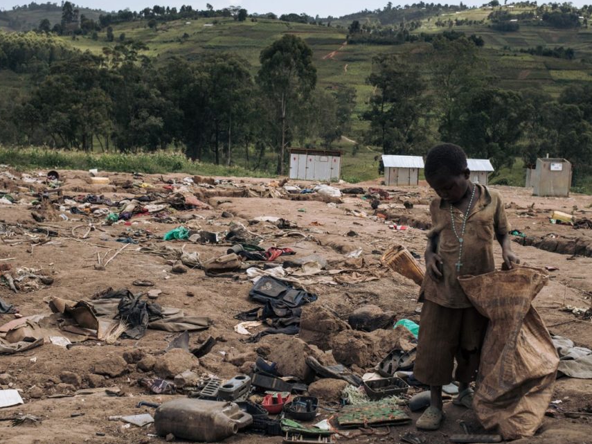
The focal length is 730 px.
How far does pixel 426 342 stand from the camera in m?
4.03

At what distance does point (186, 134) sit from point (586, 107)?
76.0 ft

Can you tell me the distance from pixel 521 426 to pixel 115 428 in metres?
2.22

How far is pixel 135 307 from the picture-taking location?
21.6ft

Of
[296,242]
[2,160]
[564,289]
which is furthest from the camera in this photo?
[2,160]

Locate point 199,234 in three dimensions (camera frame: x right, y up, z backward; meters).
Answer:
(-1.45, -0.19, -10.89)

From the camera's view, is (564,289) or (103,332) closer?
(103,332)

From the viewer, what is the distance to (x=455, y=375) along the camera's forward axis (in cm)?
418

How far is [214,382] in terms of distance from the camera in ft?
15.5

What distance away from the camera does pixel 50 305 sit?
6.67 m

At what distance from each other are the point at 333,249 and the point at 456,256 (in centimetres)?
699

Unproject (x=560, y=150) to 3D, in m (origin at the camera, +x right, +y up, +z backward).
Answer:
(13.13, 3.54, -36.20)

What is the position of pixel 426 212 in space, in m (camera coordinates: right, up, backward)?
(2.97, 0.21, -16.60)

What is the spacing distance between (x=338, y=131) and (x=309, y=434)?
4672cm

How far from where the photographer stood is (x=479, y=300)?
378 cm

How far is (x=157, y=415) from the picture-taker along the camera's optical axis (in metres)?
4.06

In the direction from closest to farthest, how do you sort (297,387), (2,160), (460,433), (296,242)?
1. (460,433)
2. (297,387)
3. (296,242)
4. (2,160)

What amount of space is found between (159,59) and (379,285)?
6814cm

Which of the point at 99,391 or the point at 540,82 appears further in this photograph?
the point at 540,82

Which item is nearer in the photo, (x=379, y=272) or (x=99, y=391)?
(x=99, y=391)

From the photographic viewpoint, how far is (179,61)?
38449mm

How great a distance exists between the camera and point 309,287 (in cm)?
803

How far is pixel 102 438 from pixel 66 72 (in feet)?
127
